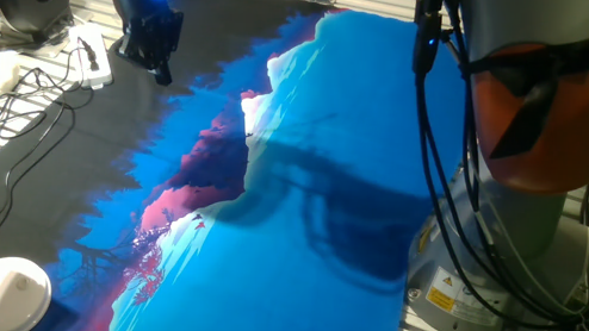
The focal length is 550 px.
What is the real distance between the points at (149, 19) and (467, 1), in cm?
42.4
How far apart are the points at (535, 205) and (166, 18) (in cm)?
52.4
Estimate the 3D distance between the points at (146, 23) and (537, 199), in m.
0.528
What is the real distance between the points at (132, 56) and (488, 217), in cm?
50.4
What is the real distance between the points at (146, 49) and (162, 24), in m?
0.044
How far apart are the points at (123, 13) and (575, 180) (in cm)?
56.0
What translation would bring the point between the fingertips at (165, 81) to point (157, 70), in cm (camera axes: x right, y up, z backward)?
-0.7, 1.0, 3.1
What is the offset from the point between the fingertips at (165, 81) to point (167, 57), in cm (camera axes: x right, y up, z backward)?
0.8, 2.9, 3.2
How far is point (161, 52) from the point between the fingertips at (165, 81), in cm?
4.8
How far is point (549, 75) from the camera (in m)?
0.464
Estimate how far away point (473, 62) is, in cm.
50.8
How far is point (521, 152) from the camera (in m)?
0.495
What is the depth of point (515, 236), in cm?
64.7
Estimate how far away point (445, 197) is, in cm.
71.2
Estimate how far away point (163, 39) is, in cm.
78.7
